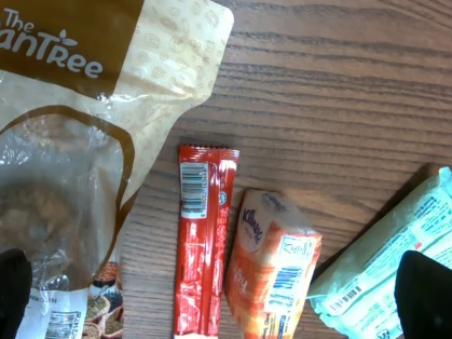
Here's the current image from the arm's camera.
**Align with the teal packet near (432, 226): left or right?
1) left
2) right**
2) right

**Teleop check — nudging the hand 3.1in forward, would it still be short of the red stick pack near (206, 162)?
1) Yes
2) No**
1) Yes

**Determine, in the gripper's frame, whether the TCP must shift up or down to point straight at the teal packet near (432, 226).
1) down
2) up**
1) down

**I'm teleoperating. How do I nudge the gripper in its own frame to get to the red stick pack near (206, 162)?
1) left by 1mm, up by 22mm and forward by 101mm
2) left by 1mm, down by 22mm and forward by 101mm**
2) left by 1mm, down by 22mm and forward by 101mm

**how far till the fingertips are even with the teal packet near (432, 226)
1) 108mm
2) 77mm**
1) 108mm

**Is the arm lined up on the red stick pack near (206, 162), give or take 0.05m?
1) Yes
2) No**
1) Yes

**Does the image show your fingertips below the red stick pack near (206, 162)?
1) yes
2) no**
1) yes

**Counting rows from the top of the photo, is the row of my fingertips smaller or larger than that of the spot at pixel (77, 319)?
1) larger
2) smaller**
2) smaller

